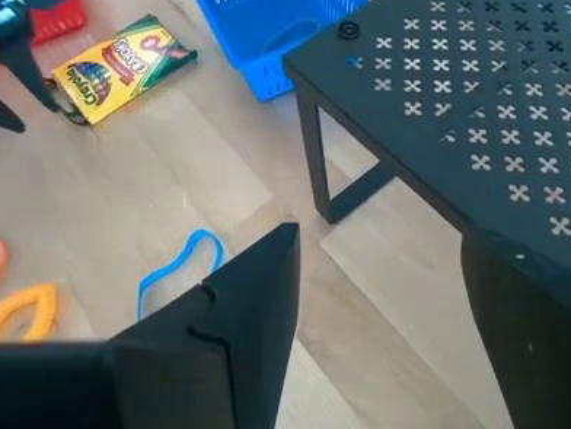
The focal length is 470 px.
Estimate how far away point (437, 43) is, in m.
0.19
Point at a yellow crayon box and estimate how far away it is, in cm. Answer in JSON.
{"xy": [124, 64], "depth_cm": 39.6}
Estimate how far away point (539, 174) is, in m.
0.16
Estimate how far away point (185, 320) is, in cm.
6.2
